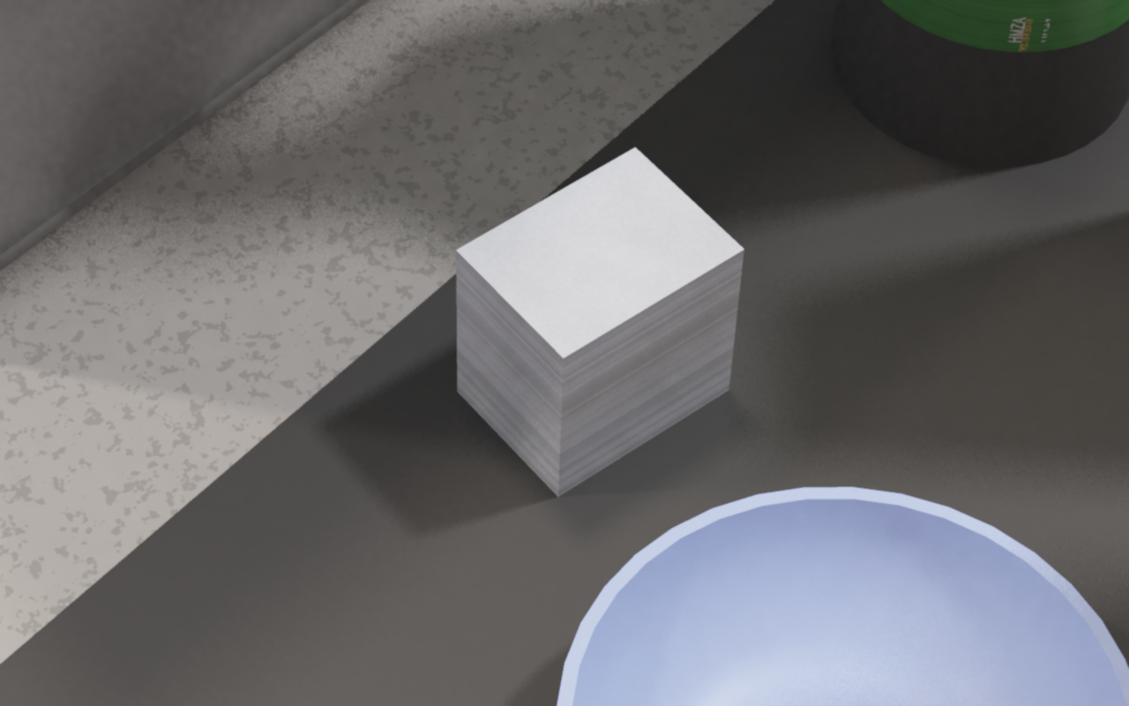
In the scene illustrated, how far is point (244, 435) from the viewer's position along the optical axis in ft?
2.182

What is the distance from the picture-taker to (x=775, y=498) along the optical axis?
619mm

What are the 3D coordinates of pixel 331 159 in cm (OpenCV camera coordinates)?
(-5.6, -4.7, 71.8)

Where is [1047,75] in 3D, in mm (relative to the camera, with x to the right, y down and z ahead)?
(114, -65, 698)

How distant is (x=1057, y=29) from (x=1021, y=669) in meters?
0.159

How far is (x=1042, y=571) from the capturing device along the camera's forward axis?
0.609 m

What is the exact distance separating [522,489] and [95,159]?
12.6 cm

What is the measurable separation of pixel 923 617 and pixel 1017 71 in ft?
0.472

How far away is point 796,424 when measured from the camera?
67.1 cm

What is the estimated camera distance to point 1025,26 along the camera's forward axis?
68.4cm

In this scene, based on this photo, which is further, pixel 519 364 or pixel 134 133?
pixel 134 133

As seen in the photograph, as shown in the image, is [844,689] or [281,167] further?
[281,167]

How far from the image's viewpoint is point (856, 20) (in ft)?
2.348

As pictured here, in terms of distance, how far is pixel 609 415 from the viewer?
64.8 cm

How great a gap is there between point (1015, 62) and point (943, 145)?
0.034 meters

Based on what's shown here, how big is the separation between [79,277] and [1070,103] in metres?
0.238

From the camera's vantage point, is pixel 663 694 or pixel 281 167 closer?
pixel 663 694

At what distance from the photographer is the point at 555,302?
2.059 ft

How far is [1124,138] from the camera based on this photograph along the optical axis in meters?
0.729

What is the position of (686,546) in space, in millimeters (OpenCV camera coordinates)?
(25, 40, 614)

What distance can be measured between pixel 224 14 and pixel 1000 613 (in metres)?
0.216
